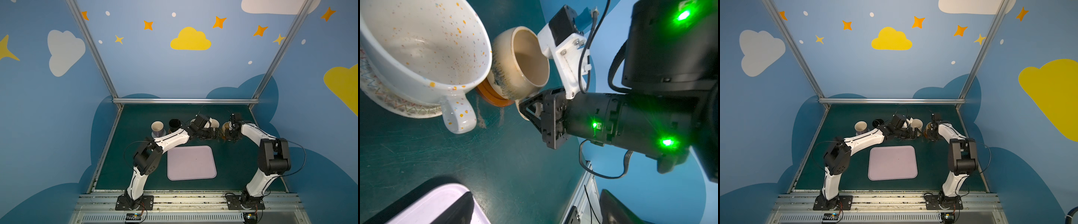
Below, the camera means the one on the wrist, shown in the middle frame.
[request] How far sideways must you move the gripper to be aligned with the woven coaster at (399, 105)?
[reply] Left 15.6 cm.
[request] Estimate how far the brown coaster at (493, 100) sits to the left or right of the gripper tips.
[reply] Left 7.6 cm.
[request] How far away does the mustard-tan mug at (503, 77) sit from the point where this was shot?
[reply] ~18.2 cm.
